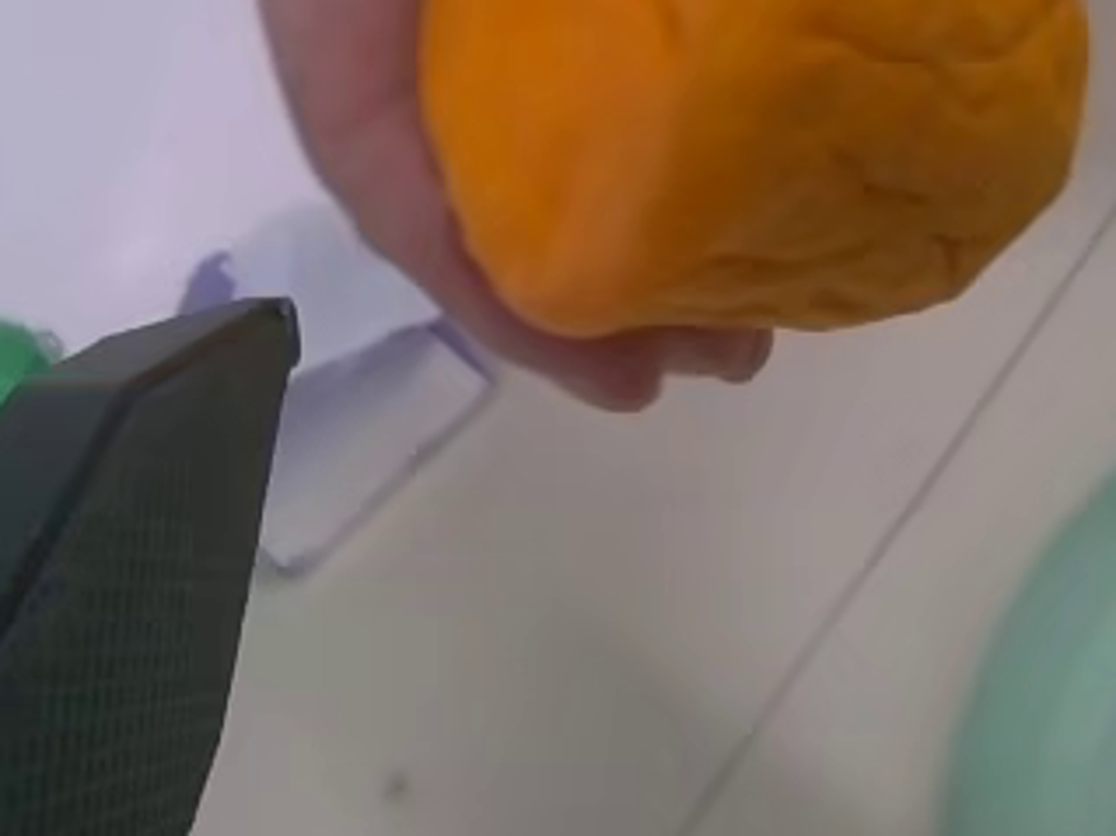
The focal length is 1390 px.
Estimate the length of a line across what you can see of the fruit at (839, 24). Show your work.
Actual size ≈ 6.8 cm
Edge pixels: (421, 24), (1086, 24)
Size in the image = 1086 - 421 = 665 px
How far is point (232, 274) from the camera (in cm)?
55.2
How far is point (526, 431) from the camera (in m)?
0.458
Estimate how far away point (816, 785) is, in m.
0.283
